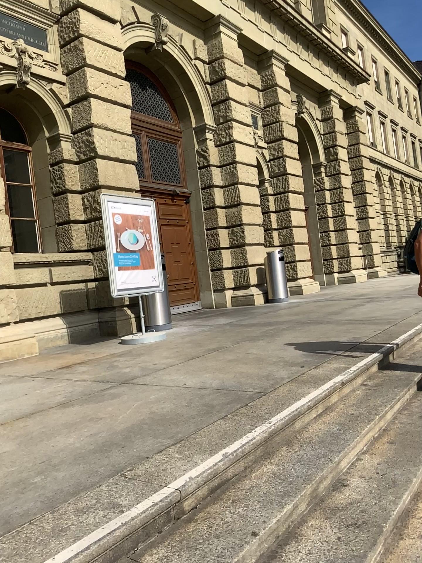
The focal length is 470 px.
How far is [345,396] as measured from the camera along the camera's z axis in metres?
3.32

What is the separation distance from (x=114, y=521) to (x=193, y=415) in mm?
1163

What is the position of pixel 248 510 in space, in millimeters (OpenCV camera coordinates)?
(155, 951, 1903)

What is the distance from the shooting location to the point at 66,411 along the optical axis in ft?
10.5

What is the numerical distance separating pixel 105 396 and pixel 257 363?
1.30 metres

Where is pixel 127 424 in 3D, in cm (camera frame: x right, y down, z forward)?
(-48, 87, 273)

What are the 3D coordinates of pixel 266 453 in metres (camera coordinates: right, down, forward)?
(0.29, 0.93, 2.47)

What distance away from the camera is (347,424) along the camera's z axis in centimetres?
279

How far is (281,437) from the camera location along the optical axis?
8.71 feet

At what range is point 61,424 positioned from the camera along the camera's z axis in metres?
2.91

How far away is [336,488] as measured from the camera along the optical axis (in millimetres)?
2291

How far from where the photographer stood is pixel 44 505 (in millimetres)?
1810

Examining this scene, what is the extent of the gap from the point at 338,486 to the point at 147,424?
108cm

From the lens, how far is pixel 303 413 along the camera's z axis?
2.95m

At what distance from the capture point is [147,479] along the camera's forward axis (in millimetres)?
1972
